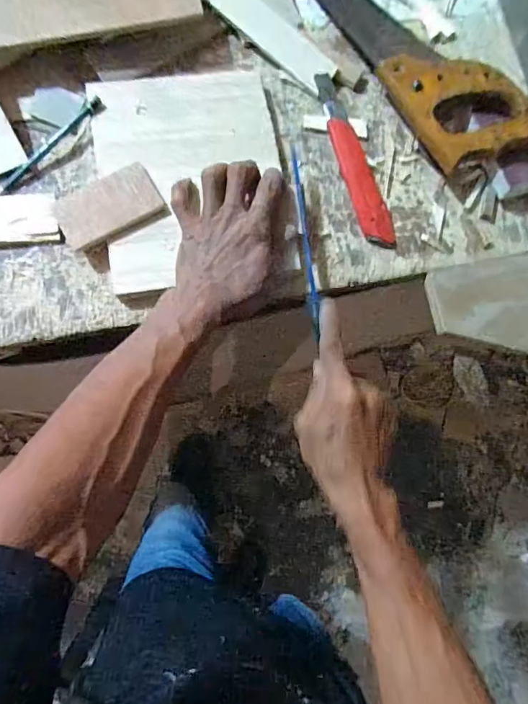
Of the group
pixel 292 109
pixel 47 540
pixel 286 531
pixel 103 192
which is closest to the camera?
pixel 47 540

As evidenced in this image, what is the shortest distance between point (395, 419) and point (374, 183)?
95.6 centimetres

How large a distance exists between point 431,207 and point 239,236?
22.0cm

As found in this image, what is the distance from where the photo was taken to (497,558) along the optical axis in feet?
4.149

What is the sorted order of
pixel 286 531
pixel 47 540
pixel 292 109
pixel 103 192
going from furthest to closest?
pixel 286 531 > pixel 292 109 > pixel 103 192 > pixel 47 540

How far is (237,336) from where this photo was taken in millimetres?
1241

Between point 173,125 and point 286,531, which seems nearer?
point 173,125

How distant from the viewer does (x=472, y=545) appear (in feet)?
4.145

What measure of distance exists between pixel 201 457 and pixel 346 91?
97.6cm

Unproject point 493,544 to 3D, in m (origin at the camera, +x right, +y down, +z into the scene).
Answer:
(0.651, 0.545, 1.271)

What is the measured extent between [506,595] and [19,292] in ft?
4.674

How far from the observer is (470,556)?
1256 mm

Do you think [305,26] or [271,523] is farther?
[271,523]

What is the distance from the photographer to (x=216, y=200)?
15.68 inches

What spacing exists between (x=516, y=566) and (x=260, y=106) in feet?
4.485

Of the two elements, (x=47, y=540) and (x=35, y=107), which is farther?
(x=35, y=107)

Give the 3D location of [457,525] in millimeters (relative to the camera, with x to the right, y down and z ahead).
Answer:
(546, 490, 1267)

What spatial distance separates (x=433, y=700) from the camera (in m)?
0.289

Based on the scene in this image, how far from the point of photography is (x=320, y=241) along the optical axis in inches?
17.90

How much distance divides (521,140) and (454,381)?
3.146 ft

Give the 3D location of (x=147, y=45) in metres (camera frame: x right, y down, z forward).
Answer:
(-0.118, -0.309, 0.467)

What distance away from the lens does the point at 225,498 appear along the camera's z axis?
4.013ft

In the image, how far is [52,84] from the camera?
1.509ft
